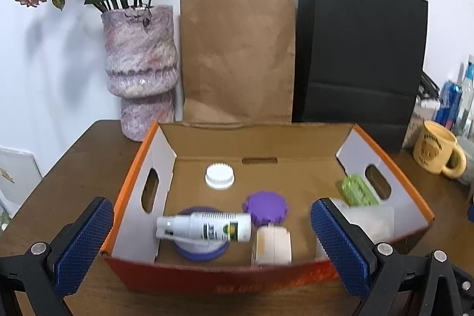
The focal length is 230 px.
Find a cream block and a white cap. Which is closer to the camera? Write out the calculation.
Cream block: at (271, 245), depth ≈ 18.7 cm
White cap: at (220, 176), depth ≈ 31.4 cm
Compare the depths: 18.7 < 31.4
Closer to the camera: cream block
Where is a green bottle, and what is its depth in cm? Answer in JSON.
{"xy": [357, 191], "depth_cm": 26.1}
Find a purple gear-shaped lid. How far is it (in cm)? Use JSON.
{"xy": [265, 206], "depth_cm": 26.0}
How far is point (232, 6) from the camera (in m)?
0.35
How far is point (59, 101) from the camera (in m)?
0.52
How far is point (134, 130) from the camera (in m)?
0.41
